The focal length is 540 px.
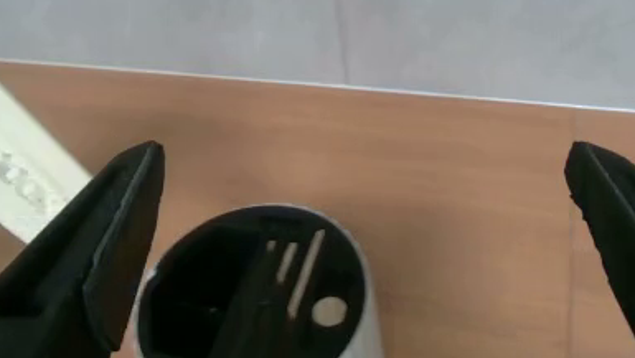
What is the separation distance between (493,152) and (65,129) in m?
0.639

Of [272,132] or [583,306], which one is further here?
[272,132]

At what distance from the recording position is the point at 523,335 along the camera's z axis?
19.63 inches

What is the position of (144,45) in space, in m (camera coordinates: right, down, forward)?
(-0.276, -0.214, 0.863)

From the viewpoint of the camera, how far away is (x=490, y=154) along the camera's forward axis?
653 millimetres

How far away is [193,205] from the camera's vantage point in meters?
0.677

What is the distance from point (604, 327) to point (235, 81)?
1.957ft

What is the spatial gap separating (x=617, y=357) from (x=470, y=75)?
0.374 meters

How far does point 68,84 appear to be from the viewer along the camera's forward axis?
92.0 centimetres

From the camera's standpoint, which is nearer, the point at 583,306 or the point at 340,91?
the point at 583,306

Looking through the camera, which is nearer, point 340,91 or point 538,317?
point 538,317

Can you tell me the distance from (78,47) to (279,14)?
1.322 feet

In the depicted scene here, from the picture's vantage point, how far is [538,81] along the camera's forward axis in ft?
2.181

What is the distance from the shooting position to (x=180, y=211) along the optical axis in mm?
667

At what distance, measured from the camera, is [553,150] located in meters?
0.636

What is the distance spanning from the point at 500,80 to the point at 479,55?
0.147 ft

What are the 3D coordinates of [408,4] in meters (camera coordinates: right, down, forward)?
(0.111, -0.215, 0.657)

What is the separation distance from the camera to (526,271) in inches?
21.62

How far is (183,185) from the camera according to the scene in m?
0.698

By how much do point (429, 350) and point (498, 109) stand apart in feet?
1.089

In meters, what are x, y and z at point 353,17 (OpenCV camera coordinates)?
(0.047, -0.210, 0.697)
